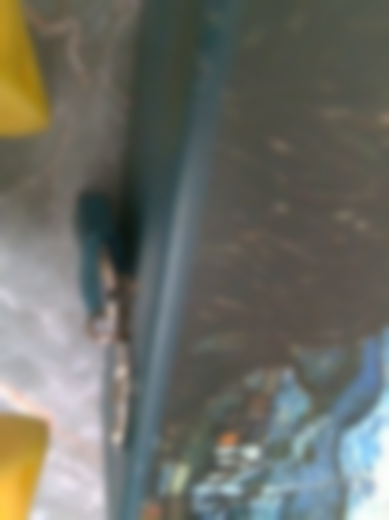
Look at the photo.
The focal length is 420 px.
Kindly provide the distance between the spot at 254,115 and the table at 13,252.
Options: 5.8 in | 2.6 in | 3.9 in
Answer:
3.9 in
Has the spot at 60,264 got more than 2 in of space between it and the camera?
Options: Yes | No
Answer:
Yes
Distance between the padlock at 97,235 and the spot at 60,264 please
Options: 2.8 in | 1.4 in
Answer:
1.4 in
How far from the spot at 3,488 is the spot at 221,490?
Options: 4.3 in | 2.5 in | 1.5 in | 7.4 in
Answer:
1.5 in
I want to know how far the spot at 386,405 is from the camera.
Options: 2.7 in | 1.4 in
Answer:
2.7 in
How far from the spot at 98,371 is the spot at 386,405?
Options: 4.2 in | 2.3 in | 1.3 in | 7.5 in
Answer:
4.2 in
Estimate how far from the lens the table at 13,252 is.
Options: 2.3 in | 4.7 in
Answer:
4.7 in
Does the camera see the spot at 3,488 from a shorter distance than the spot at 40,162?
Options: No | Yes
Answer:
Yes
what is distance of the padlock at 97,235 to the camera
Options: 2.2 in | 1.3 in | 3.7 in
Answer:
3.7 in
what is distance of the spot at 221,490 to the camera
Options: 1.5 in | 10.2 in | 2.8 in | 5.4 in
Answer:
2.8 in
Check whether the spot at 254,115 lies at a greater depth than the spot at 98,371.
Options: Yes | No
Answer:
No
